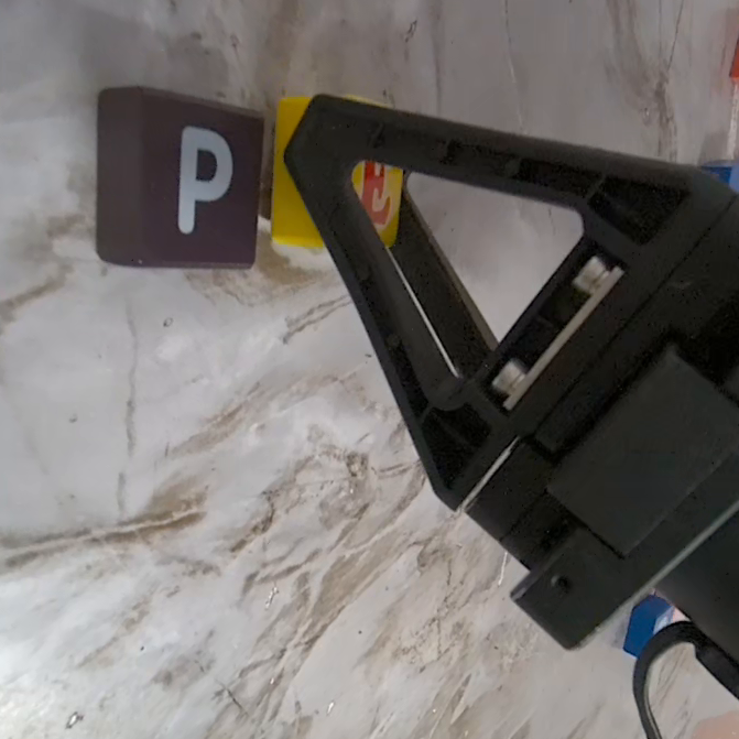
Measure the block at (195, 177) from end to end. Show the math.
Real size ≈ 3.3 cm
Endpoints: (97, 176), (261, 178)
Size in the image = √((261 - 97)² + (178 - 176)²) = 164 px
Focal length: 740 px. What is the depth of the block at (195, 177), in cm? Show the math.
Depth = focal length · real size / size in the image = 740 · 3.3 / 164 = 14.9 cm
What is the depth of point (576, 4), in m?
0.24
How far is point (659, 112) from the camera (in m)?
0.31
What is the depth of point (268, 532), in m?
0.20
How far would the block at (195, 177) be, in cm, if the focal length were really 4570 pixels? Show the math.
Depth = focal length · real size / size in the image = 4570 · 3.3 / 164 = 92.0 cm
